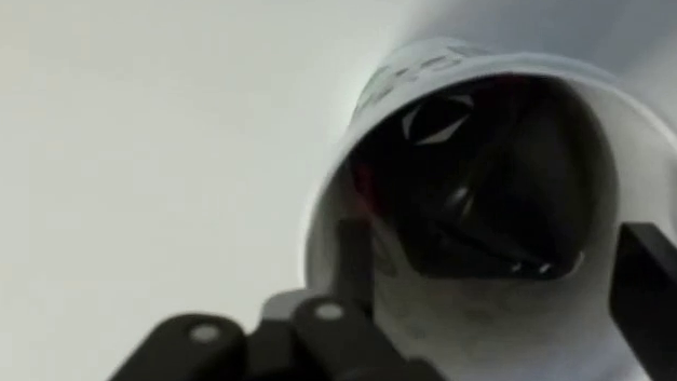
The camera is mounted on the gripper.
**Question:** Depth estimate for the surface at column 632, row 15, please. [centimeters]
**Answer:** Its depth is about 26.4 centimeters.

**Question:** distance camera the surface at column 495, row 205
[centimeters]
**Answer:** Depth: 20.4 centimeters.

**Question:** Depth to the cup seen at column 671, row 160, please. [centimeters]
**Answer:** That's 16.6 centimeters.

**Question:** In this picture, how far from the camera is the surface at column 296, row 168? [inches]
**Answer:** 11.1 inches from the camera.

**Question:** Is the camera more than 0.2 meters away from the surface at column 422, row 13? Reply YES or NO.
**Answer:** YES.

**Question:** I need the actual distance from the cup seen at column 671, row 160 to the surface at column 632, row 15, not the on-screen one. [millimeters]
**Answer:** They're about 115 millimeters apart.

